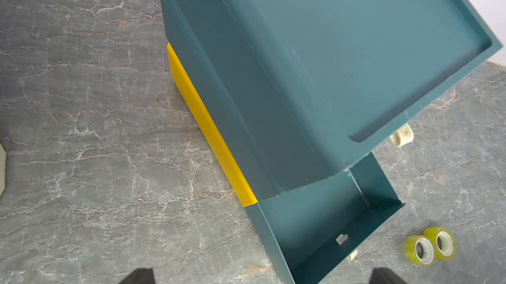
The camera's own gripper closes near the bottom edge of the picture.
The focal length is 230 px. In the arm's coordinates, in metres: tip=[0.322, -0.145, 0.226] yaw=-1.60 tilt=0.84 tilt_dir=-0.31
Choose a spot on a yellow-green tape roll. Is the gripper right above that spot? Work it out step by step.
Yellow-green tape roll: at (441, 237)
Where the gripper would land: (208, 249)
Offset right in the image ≈ 0.381 m
Offset up in the image ≈ 0.011 m
Image right, in the arm's axes = (cos(yaw), sin(yaw)) = (cos(-1.60), sin(-1.60)) = (-0.029, -1.000)
Image up, in the arm's axes = (-sin(yaw), cos(yaw)) = (1.000, -0.029)
Move = offset right × image right + offset up × image up = 0.381 × (-0.029, -1.000) + 0.011 × (1.000, -0.029) = (0.000, -0.381) m
Target = tip + move = (0.322, -0.145) + (0.000, -0.381) = (0.322, -0.526) m
Distance to move = √(0.000² + (-0.381)²) = 0.381 m
Lined up (within 0.02 m)? 0.381 ≥ 0.02, so no
